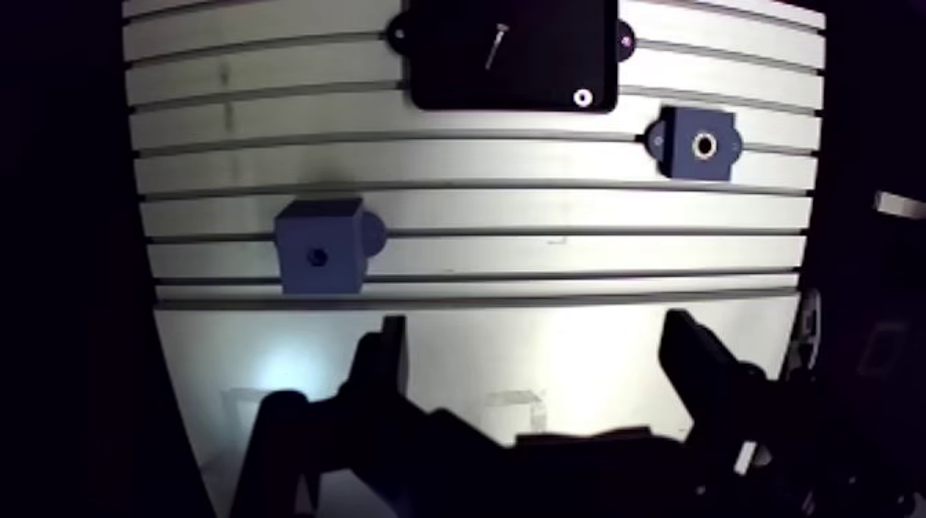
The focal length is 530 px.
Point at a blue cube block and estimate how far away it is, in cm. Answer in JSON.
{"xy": [330, 234], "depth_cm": 46.6}
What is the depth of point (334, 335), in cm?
56.3
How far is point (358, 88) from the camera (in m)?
0.493
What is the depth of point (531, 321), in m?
0.564
